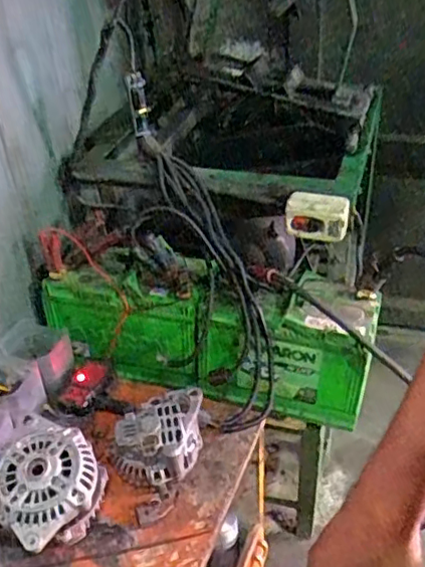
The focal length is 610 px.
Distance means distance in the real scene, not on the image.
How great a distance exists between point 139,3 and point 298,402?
2.701 feet

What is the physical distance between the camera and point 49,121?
1.274 meters

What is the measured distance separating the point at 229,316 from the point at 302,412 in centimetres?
22.5

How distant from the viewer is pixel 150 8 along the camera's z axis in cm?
127.0

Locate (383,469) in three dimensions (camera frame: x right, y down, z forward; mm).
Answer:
(127, 138, 442)

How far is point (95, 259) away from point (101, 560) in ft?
1.851

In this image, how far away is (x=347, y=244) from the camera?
1.100m

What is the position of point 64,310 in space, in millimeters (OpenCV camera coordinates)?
(-280, 51, 1157)

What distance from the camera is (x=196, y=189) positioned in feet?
3.626

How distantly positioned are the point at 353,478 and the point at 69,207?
934 mm

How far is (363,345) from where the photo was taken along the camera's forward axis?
1002 mm

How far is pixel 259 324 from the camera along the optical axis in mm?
1027

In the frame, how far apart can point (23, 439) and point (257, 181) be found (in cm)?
60.0

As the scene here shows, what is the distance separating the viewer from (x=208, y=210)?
3.606ft

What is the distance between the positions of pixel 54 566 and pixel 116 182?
28.25 inches

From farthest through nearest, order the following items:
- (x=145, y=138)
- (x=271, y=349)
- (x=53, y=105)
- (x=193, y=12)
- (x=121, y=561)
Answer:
(x=193, y=12), (x=53, y=105), (x=145, y=138), (x=271, y=349), (x=121, y=561)

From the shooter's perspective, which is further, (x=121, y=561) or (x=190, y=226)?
(x=190, y=226)

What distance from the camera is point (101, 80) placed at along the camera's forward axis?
1.227 m

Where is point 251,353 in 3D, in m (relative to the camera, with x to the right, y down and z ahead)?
(0.070, 0.125, 1.077)

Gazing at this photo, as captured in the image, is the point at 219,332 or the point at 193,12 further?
the point at 193,12

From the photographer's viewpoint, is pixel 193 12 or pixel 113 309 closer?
pixel 113 309

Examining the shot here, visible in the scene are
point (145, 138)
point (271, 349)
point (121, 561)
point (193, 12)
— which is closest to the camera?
point (121, 561)

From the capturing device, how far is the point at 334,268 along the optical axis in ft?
3.838
